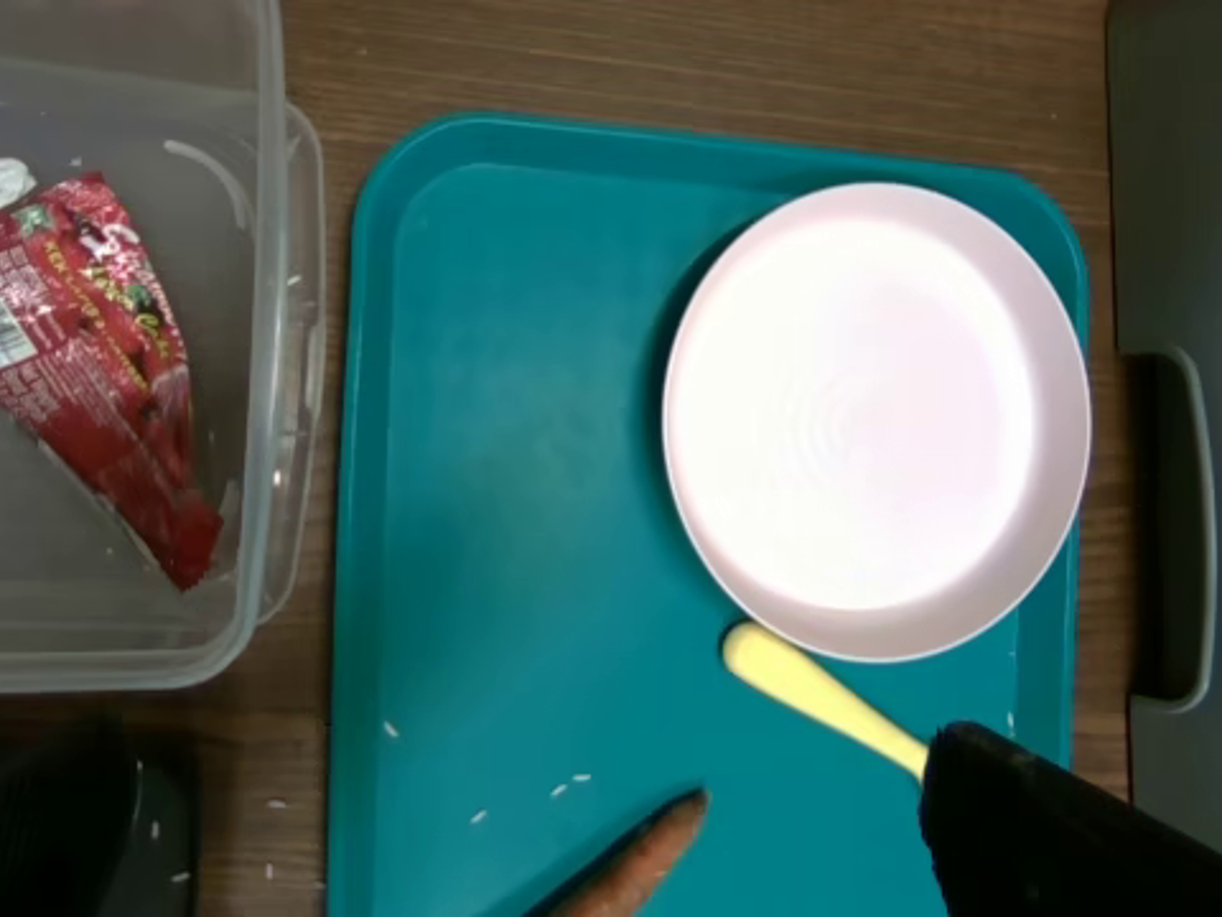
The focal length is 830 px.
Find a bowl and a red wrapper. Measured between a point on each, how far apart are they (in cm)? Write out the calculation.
Bowl: at (877, 411), depth ≈ 34.1 cm
Red wrapper: at (52, 301), depth ≈ 26.6 cm
Offset in the image plane ≈ 29.9 cm
Depth offset = 34.1 - 26.6 = 7.5 cm
Straight-line distance = √(offset in the image plane² + depth offset²) = √(29.9² + 7.5²) = 30.8 cm
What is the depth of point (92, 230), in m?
0.266
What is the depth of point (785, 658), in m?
0.326
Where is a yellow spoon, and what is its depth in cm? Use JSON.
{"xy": [765, 661], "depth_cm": 32.4}
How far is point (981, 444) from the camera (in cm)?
35.0
